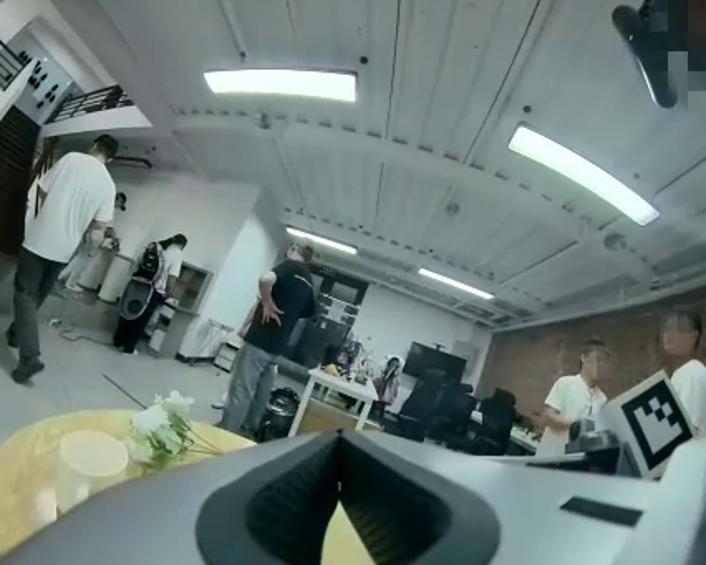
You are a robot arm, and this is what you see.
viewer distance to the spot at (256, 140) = 269.4 cm
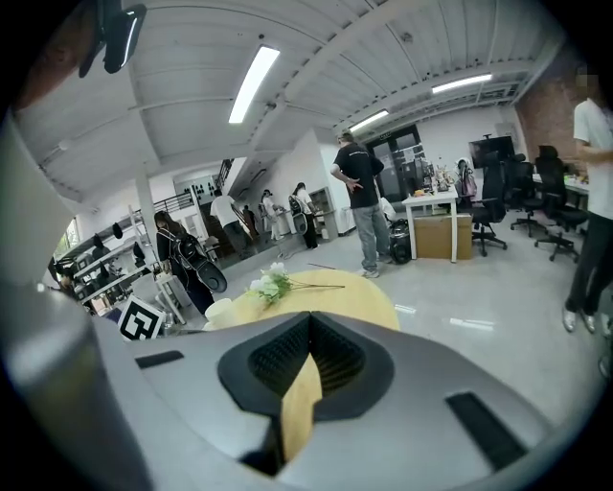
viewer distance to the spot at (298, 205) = 297.3 cm
